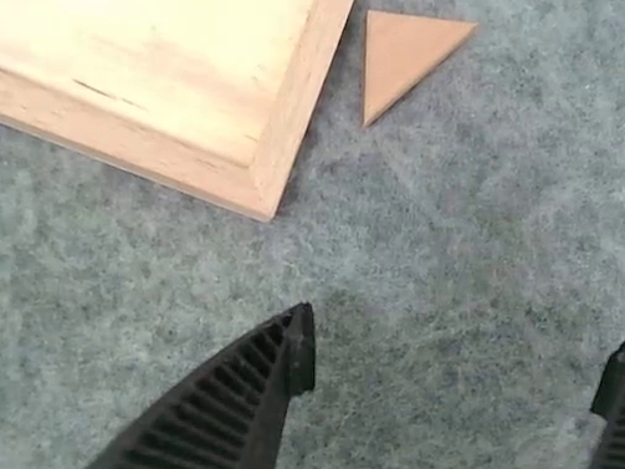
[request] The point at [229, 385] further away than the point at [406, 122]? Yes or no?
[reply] No
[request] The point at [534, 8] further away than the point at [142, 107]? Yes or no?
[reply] Yes
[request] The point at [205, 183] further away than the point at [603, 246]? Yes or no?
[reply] No
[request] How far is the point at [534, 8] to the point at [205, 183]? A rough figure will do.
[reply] A string stretched from the point at [534, 8] to the point at [205, 183] would measure 128 millimeters.
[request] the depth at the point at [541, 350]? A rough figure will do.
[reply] In camera coordinates, the point at [541, 350] has a depth of 170 millimeters.
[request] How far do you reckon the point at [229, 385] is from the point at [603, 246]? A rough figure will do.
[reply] Between the point at [229, 385] and the point at [603, 246], the distance is 136 millimeters.
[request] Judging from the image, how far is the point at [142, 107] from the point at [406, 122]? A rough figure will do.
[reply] The vector from the point at [142, 107] to the point at [406, 122] has a length of 76 millimeters.
